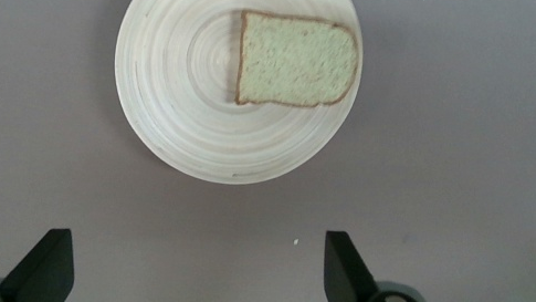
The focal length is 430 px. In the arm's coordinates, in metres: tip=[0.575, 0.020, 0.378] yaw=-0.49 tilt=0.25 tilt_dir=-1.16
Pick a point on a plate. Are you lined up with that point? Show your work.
Plate: pixel (179, 79)
Spot straight below the gripper: (156, 76)
Offset right in the picture ~ 0.027 m
Offset up in the picture ~ -0.006 m
Picture right, in the arm's axes = (cos(yaw), sin(yaw)) = (cos(-0.49), sin(-0.49)) = (0.882, -0.471)
Picture up, in the arm's axes = (-sin(yaw), cos(yaw)) = (0.471, 0.882)
Move = offset right * picture right + offset up * picture up = 0.027 * (0.882, -0.471) + (-0.006) * (0.471, 0.882) = (0.021, -0.018) m
Goal = tip + move = (0.575, 0.020) + (0.021, -0.018) = (0.596, 0.002) m
Distance to move = sqrt(0.021**2 + (-0.018)**2) = 0.028 m
Lined up (within 0.02 m)? 0.028 >= 0.02, so no
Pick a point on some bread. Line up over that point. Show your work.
Bread: pixel (294, 60)
Spot straight below the gripper: (156, 76)
Offset right in the picture ~ 0.164 m
Offset up in the picture ~ 0.015 m
Picture right, in the arm's axes = (cos(yaw), sin(yaw)) = (cos(-0.49), sin(-0.49)) = (0.882, -0.471)
Picture up, in the arm's axes = (-sin(yaw), cos(yaw)) = (0.471, 0.882)
Move = offset right * picture right + offset up * picture up = 0.164 * (0.882, -0.471) + 0.015 * (0.471, 0.882) = (0.152, -0.064) m
Goal = tip + move = (0.575, 0.020) + (0.152, -0.064) = (0.727, -0.044) m
Distance to move = sqrt(0.152**2 + (-0.064)**2) = 0.165 m
Lined up already (within 0.02 m)? 0.165 >= 0.02, so no
